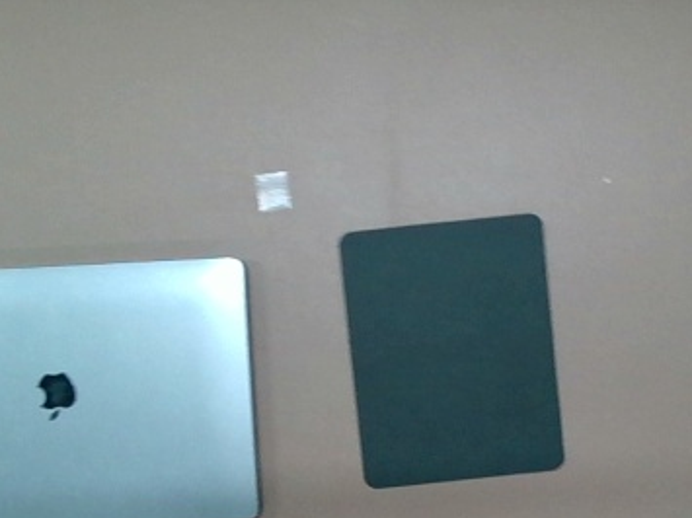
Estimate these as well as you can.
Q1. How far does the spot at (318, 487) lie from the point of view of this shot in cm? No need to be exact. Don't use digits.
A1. Sixty centimetres.

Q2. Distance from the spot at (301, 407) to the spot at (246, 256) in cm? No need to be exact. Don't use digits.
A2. Thirteen centimetres.

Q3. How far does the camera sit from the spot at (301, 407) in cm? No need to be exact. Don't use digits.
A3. Sixty centimetres.

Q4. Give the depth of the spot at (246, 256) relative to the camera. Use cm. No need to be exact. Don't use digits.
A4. Sixty-two centimetres.

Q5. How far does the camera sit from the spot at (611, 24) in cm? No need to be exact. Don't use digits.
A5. Fifty-nine centimetres.

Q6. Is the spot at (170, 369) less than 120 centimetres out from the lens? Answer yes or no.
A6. Yes.

